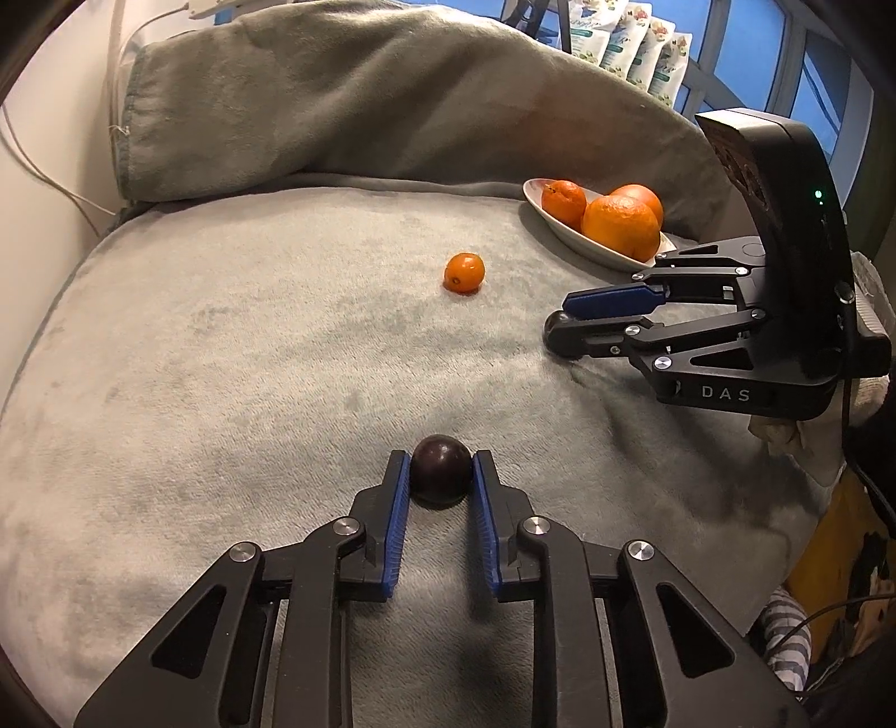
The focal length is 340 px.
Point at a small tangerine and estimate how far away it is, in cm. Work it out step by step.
Pixel: (463, 273)
Edge pixels: (445, 268), (484, 278)
Apparent size = sqrt((484 - 445)**2 + (278 - 268)**2) = 40 px
True size ~ 2.4 cm
Depth = focal length * true size / apparent size = 340 * 2.4 / 40 = 20.4 cm
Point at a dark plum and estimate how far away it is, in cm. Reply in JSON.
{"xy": [441, 469], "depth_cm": 11.0}
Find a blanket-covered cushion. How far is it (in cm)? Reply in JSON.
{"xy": [224, 364], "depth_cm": 13.9}
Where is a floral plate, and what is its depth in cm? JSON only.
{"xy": [566, 236], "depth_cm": 26.1}
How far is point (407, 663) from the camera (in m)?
0.077
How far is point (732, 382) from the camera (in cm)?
8.8
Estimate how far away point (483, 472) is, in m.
0.105
